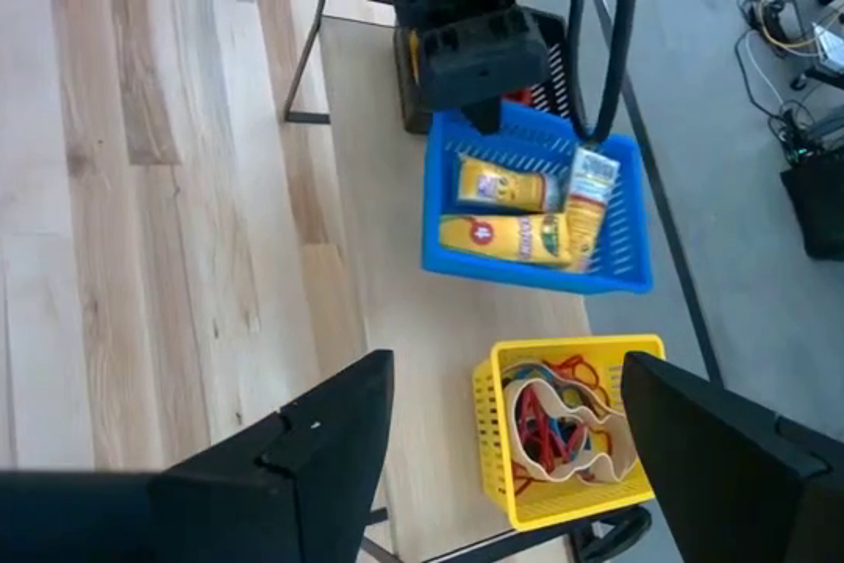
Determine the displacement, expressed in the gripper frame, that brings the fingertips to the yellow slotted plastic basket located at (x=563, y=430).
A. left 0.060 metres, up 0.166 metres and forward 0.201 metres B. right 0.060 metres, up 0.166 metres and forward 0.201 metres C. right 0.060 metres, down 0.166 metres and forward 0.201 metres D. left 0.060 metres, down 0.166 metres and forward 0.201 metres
C
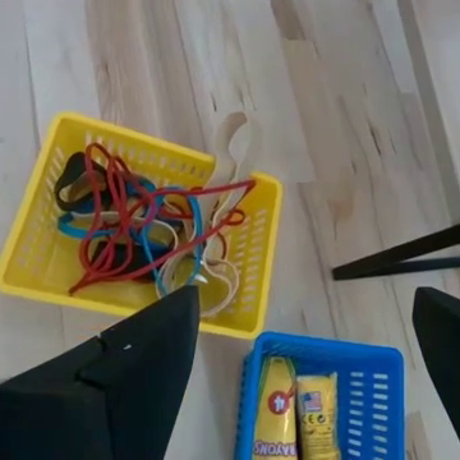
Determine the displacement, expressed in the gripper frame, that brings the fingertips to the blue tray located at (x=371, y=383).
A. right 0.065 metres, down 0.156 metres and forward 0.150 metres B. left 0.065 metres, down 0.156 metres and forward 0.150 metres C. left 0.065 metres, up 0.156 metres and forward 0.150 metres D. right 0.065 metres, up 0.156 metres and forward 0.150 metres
A
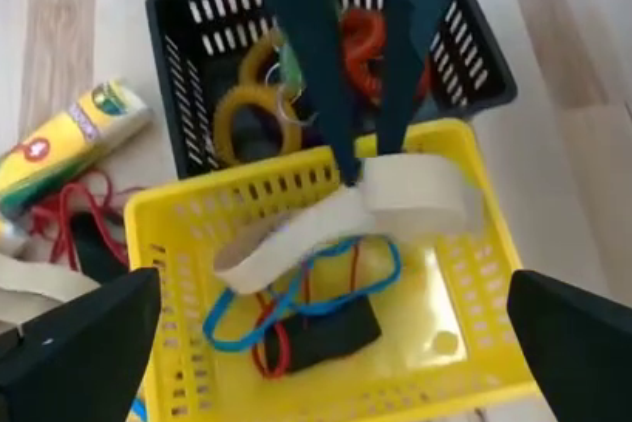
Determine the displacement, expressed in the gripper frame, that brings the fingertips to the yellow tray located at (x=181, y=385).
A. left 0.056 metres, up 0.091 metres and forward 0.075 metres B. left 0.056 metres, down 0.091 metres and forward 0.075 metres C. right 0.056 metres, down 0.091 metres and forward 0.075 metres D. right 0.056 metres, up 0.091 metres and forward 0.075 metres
B
